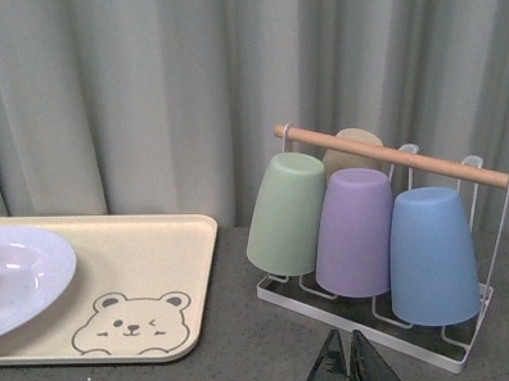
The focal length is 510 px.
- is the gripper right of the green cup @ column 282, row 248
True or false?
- true
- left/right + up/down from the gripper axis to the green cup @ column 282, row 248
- left: 17mm and down: 196mm
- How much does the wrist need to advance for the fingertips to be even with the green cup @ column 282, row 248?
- 345mm
